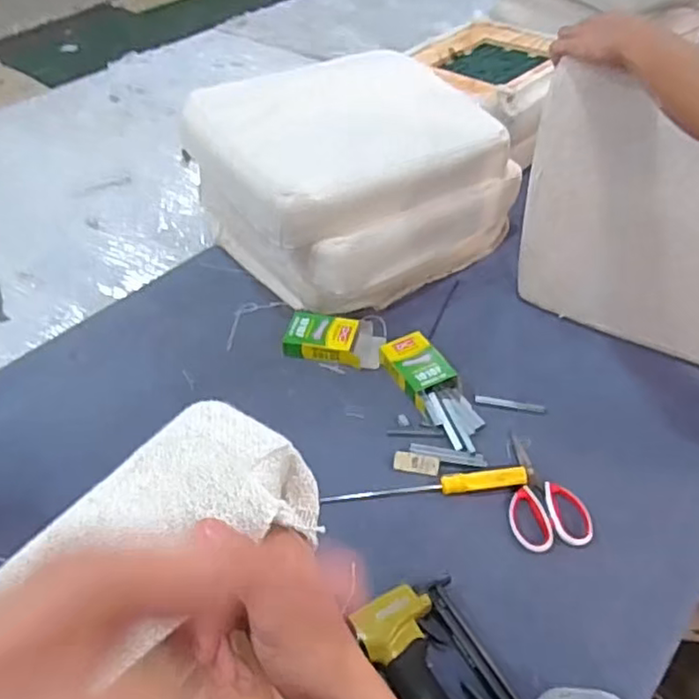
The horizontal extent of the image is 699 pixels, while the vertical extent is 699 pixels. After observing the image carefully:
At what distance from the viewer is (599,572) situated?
0.765m

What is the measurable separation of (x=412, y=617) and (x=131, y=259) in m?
1.075

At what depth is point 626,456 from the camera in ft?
2.872

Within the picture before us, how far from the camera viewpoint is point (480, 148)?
41.85 inches

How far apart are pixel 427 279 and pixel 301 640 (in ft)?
2.952

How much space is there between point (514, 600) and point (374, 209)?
566 millimetres

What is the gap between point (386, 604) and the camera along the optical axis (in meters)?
0.712

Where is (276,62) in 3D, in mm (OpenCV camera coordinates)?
(-247, -973, 2264)

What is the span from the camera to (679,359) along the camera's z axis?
1.006 m

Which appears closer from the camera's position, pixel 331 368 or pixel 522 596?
pixel 522 596

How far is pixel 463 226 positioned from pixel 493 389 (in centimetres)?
31.9

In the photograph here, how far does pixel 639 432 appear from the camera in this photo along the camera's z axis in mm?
900

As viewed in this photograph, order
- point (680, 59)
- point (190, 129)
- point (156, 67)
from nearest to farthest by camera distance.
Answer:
point (680, 59) < point (190, 129) < point (156, 67)

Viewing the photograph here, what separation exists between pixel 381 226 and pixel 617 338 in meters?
0.421

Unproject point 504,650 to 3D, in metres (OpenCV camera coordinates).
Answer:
(0.170, 0.330, 0.712)

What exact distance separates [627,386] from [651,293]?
0.141 metres

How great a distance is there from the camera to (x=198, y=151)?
45.65 inches

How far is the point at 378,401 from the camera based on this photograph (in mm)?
980

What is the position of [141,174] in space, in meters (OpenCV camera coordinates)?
(-0.527, -0.442, 1.699)

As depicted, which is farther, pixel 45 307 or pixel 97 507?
pixel 45 307

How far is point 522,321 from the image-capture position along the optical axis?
3.607 feet

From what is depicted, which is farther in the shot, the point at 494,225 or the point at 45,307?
the point at 45,307

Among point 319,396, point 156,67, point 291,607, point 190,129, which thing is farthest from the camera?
point 156,67
